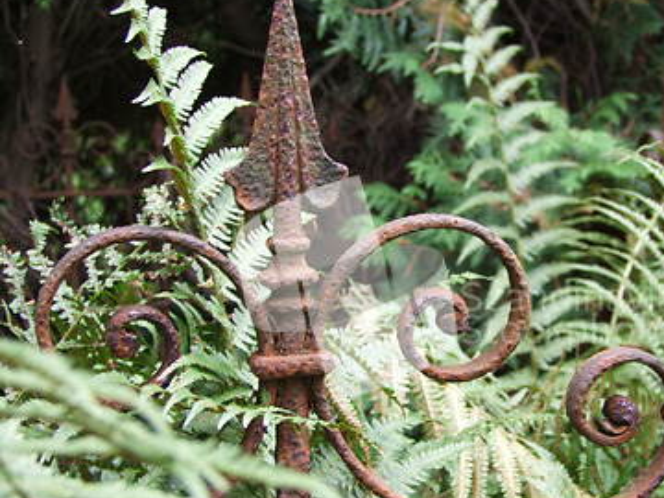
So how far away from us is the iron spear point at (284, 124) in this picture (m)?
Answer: 0.725 metres
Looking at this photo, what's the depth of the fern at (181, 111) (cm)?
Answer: 76.2 centimetres
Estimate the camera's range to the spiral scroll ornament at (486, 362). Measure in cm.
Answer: 74.9 centimetres
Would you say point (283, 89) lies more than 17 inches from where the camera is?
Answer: yes
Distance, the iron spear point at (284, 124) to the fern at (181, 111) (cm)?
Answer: 7.8 centimetres
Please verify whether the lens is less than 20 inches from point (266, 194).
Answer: no
